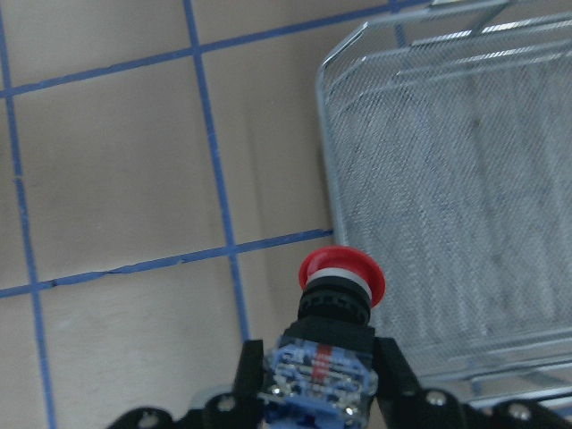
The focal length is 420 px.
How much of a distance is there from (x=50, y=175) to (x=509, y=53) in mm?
546

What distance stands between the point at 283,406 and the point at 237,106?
413mm

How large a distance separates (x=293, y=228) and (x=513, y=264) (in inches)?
9.63

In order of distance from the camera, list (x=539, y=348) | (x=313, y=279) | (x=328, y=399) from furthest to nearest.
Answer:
(x=539, y=348), (x=313, y=279), (x=328, y=399)

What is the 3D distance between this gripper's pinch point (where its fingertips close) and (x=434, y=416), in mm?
62

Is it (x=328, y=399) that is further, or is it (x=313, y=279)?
(x=313, y=279)

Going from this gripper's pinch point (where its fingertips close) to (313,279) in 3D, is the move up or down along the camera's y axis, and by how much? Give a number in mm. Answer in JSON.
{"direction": "up", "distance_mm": 28}

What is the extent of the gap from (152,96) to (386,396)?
17.68 inches

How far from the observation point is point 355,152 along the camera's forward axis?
46.9 centimetres

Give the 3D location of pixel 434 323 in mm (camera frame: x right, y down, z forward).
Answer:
(158, 118, 448)

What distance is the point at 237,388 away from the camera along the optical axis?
0.400ft

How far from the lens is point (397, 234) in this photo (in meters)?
0.458

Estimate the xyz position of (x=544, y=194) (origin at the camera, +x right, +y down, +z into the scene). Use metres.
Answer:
(0.286, -0.023, 0.462)

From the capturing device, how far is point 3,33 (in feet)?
1.623

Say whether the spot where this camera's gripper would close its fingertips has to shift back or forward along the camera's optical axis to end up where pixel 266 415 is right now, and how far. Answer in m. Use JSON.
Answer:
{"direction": "back", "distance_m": 0.046}

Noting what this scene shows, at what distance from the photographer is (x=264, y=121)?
0.480m

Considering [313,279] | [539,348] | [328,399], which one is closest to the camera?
[328,399]

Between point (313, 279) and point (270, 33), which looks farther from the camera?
point (270, 33)

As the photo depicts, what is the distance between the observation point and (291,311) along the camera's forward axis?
0.461 m

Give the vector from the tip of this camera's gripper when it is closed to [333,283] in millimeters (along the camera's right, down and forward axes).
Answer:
(8, -27, 23)

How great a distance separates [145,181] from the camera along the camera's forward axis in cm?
47.6

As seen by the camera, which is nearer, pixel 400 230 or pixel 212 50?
pixel 400 230

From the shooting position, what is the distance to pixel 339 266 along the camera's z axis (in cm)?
20.2

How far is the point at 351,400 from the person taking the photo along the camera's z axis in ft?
0.386

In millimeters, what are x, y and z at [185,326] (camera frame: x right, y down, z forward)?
(-114, 124, 461)

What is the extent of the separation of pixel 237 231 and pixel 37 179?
0.240m

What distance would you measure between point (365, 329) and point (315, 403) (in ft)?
0.146
